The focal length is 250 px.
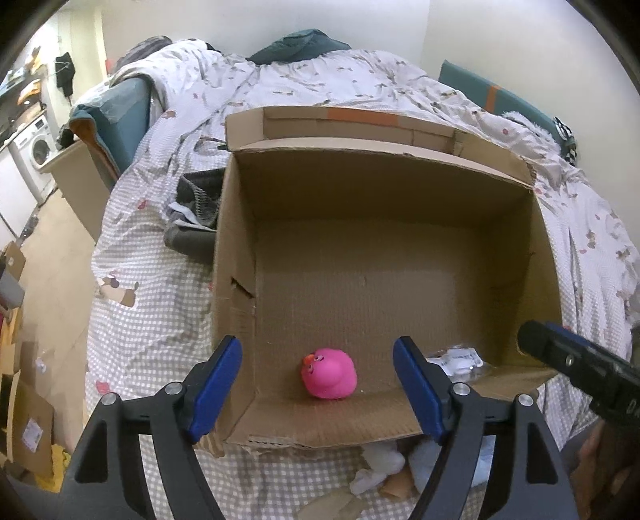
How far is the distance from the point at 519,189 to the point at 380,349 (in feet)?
0.690

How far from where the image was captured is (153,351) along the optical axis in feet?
0.658

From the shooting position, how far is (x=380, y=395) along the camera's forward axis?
197 millimetres

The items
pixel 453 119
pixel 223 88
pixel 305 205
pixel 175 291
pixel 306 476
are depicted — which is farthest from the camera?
pixel 453 119

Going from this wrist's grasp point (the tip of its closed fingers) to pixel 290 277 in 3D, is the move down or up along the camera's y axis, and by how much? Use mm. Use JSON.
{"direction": "up", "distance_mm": 30}

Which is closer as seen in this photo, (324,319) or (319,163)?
(319,163)

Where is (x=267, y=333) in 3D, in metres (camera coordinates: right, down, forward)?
(-0.045, 0.056, 0.215)

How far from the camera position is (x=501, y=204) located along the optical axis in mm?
198

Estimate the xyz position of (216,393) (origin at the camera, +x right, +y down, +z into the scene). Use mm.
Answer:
(-38, 46, 79)

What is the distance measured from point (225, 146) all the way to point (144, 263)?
27.7 centimetres

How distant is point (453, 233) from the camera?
0.841 feet

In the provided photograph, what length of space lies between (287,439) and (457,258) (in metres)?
0.248

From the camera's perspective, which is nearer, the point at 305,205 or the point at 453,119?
the point at 305,205

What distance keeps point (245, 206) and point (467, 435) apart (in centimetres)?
19.7

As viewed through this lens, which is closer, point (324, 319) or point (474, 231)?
point (324, 319)

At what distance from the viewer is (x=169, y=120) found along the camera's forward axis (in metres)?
0.396

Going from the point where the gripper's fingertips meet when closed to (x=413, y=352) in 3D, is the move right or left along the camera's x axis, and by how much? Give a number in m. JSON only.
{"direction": "right", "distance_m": 0.041}

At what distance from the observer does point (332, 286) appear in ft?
0.760

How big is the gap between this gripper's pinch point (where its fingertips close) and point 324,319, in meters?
0.092

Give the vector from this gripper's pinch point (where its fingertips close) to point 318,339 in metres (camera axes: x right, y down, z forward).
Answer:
(0.001, 0.026, 0.086)

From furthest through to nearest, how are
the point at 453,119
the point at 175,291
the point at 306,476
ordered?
the point at 453,119
the point at 175,291
the point at 306,476

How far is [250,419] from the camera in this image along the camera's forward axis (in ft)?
0.462

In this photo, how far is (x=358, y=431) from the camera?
122mm

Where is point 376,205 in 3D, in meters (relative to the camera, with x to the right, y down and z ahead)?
(0.055, -0.063, 0.222)

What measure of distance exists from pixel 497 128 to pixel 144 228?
1.037m

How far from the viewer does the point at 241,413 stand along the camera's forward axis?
14.7 centimetres
